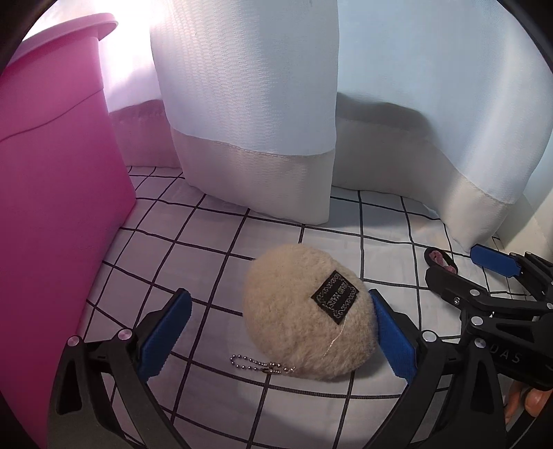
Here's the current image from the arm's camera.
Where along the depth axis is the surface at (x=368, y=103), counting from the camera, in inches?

5 in

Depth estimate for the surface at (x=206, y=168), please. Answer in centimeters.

16 cm

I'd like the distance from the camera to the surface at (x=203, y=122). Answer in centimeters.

12 cm

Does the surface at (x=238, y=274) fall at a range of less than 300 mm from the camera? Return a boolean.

True

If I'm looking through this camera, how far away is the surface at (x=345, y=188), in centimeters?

19 cm

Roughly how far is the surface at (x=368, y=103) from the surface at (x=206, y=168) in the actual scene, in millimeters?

140 mm

